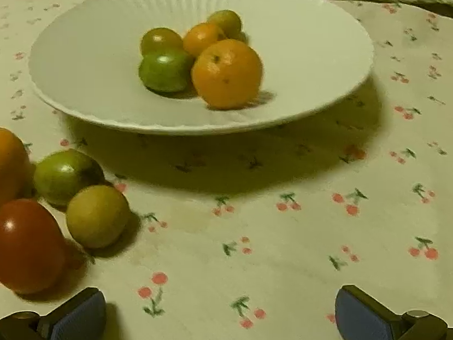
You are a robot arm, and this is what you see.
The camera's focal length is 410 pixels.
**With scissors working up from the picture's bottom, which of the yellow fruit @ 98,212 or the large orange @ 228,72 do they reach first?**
the yellow fruit

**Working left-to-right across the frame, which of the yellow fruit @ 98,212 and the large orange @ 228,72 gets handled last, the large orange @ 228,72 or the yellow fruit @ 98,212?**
the large orange

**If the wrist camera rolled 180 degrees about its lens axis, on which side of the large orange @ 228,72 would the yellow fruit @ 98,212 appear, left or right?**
right

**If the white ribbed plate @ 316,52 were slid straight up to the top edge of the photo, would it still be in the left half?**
no

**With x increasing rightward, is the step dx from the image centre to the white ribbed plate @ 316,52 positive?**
yes

